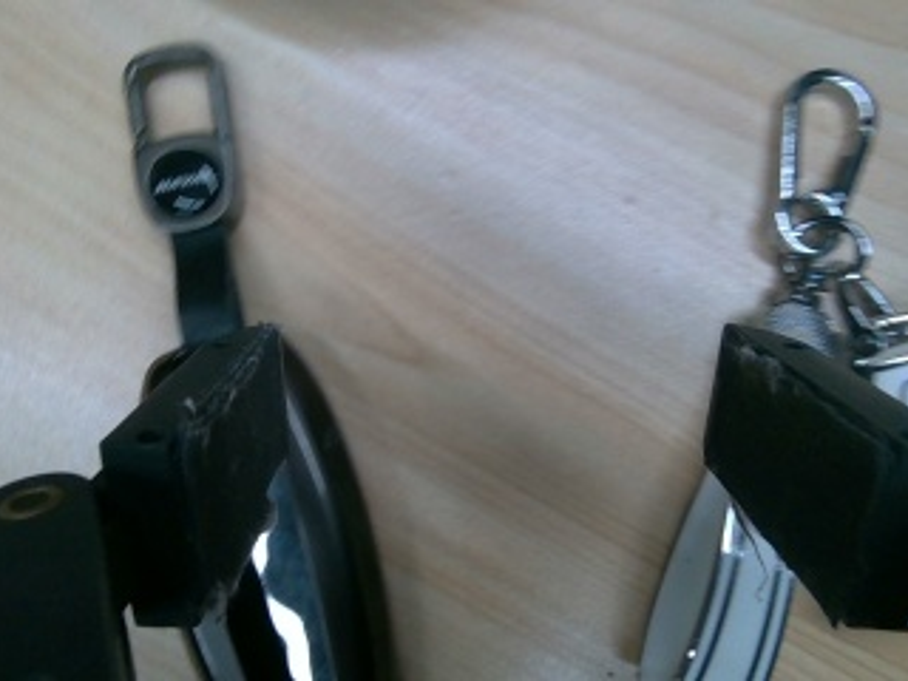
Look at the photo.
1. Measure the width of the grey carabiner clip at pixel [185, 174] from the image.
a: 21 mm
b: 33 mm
a
